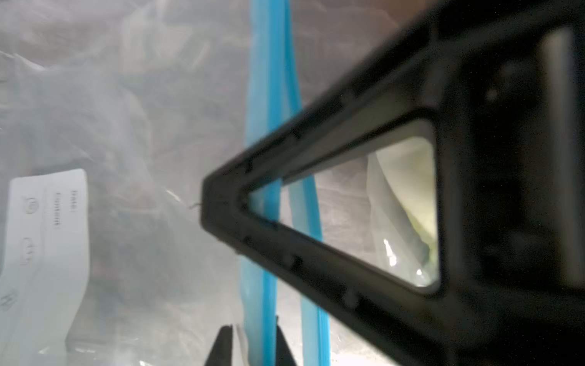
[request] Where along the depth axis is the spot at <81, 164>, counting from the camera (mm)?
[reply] I'd say 154 mm.
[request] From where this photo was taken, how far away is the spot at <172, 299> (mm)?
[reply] Roughly 153 mm.
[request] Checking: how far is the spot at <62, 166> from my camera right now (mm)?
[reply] The depth is 151 mm.
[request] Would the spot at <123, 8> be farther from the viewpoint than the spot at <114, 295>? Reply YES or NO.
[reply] YES.
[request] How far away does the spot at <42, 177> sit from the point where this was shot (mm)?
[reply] I'd say 148 mm.
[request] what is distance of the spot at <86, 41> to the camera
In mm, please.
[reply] Somewhere near 167 mm.
